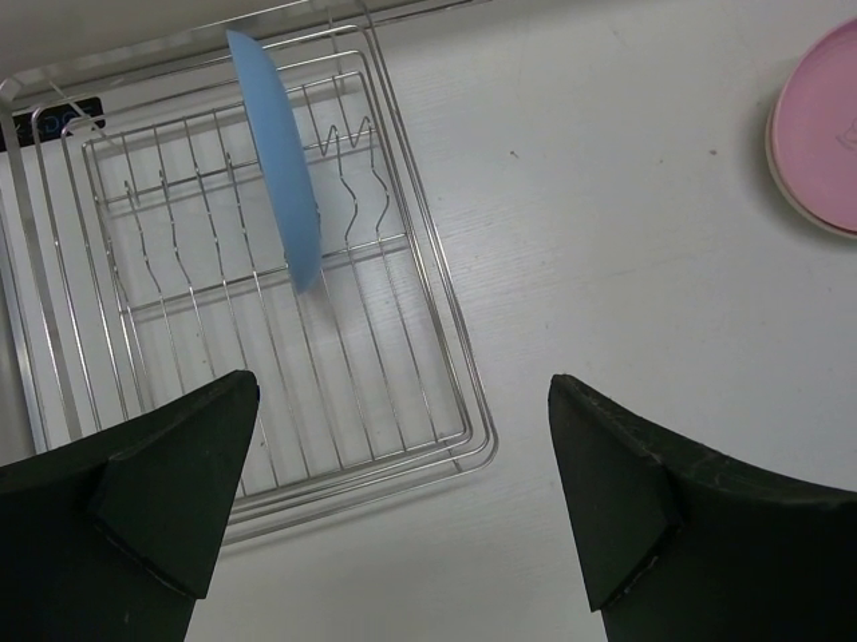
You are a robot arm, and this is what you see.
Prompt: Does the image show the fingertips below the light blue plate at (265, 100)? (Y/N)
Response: Y.

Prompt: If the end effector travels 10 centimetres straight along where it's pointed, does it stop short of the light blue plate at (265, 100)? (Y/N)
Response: Y

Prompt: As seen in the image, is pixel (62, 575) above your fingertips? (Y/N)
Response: N.

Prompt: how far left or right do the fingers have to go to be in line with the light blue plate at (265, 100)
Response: Around 9.0 centimetres left.

